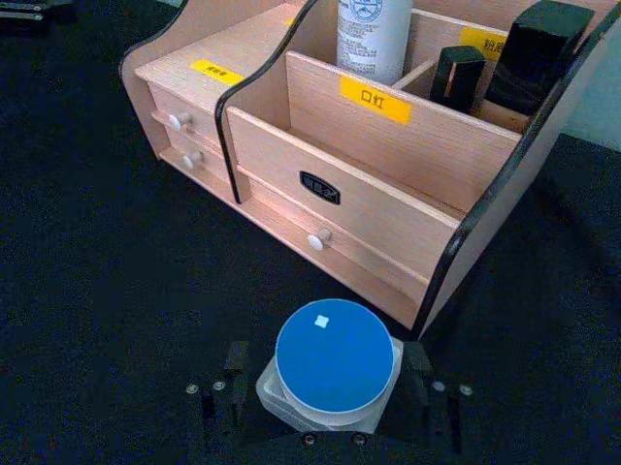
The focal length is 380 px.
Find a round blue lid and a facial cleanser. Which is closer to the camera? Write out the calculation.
Round blue lid: at (335, 358), depth ≈ 16.5 cm
Facial cleanser: at (361, 34), depth ≈ 22.4 cm
Comparison: 16.5 < 22.4
Closer to the camera: round blue lid
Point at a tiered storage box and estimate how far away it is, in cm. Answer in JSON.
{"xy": [388, 203], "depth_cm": 19.1}
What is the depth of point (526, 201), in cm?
29.8
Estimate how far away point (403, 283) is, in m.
0.232
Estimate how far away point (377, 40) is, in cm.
22.5
